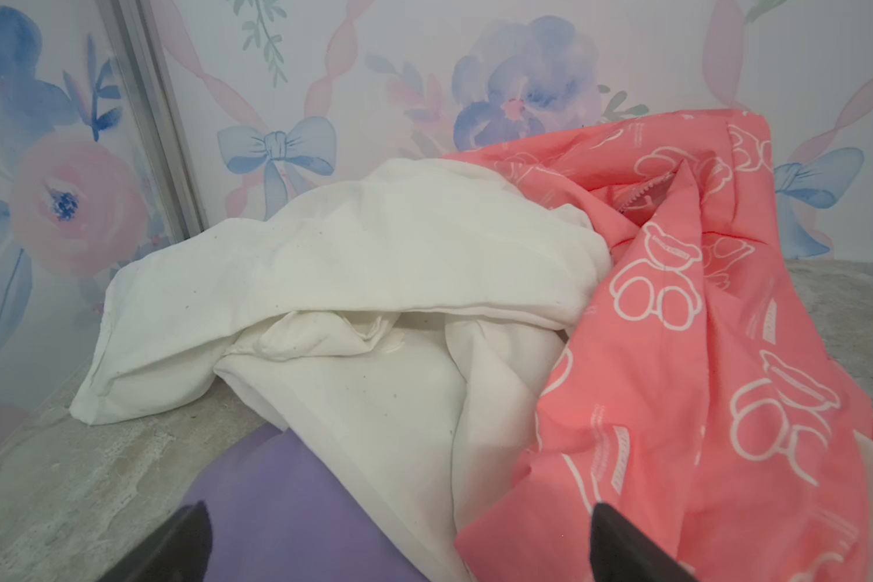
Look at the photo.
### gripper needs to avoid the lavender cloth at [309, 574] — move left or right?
Right

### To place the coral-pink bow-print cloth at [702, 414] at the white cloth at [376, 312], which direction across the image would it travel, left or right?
Left

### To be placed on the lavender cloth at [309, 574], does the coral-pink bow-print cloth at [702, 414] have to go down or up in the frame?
Down

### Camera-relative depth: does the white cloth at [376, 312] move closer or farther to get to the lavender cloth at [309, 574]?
Closer

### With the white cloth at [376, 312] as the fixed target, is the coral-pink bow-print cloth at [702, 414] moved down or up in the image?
Up

